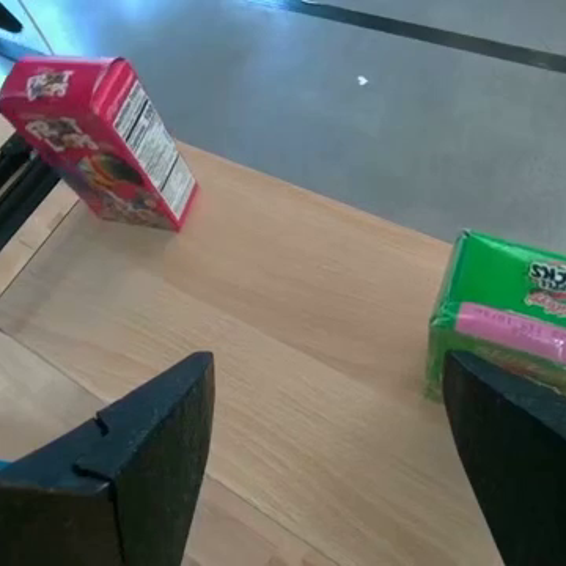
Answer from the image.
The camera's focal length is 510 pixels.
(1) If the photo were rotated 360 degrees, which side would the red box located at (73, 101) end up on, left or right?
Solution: left
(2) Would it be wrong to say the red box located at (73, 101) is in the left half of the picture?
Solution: no
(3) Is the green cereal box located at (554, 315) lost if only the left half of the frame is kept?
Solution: yes
